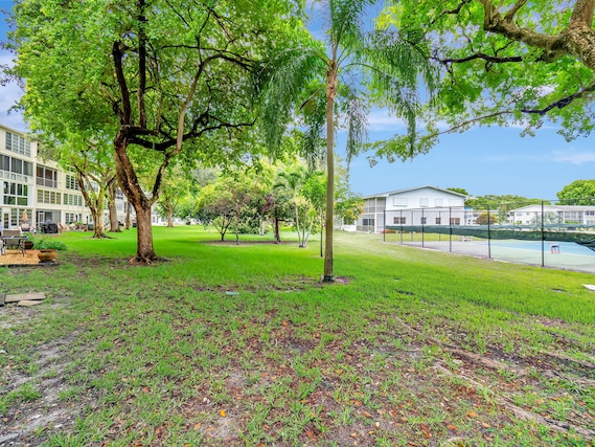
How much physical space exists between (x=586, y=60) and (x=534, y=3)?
5.73m

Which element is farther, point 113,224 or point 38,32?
point 113,224

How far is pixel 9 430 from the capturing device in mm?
2260

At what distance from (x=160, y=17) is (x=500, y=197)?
188 ft

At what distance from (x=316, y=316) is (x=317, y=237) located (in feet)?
69.9

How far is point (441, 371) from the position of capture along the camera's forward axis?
320 centimetres

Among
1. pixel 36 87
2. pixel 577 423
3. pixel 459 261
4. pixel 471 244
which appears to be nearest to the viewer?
pixel 577 423

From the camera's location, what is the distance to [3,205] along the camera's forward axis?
26.4 meters

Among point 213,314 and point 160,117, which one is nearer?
point 213,314

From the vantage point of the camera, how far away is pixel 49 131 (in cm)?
1220

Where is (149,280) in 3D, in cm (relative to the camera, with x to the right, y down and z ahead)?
(-367, 140, 771)

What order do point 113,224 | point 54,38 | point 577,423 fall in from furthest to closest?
point 113,224 → point 54,38 → point 577,423

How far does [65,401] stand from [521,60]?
9.78m

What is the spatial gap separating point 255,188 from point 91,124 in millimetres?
8247

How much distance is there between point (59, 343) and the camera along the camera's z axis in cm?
380

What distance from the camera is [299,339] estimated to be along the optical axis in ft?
13.1

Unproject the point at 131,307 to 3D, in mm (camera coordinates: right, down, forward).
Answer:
(-2859, 1441, 5371)

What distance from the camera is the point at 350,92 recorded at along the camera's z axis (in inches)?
311

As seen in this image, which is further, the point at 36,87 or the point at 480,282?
the point at 36,87

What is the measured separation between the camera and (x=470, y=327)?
14.7ft

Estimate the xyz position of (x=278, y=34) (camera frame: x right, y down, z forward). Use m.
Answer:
(-0.51, -5.19, 8.51)

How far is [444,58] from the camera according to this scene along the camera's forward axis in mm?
8019

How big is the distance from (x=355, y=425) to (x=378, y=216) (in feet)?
108
